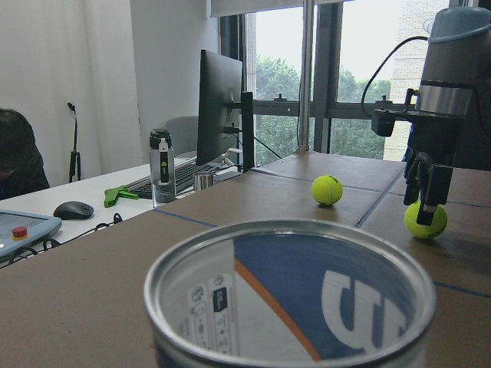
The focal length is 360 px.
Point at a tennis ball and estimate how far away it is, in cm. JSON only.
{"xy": [326, 189], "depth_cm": 76.1}
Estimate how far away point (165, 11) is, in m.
2.37
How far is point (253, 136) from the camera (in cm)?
122.8
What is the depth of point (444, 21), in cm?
48.8
